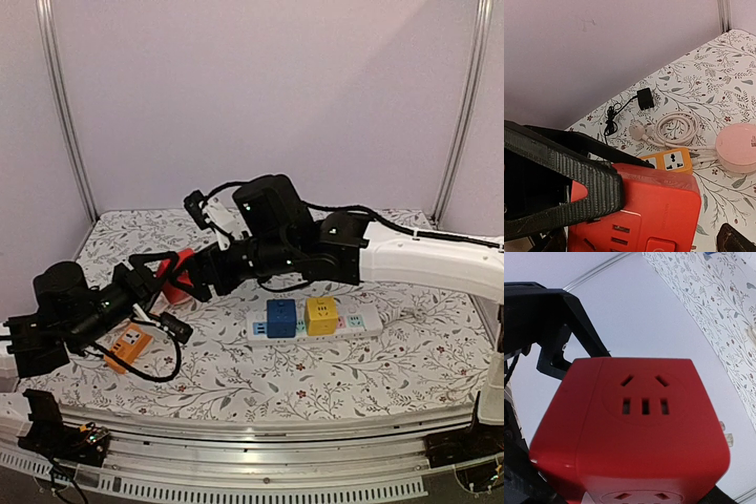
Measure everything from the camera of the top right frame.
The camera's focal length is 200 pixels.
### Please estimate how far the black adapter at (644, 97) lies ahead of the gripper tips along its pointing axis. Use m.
0.421 m

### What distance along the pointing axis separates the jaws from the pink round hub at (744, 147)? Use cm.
22.2 cm

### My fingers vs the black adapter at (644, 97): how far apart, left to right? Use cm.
Right by 1.5 cm

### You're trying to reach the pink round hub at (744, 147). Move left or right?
Right

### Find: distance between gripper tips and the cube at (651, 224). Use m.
0.020 m

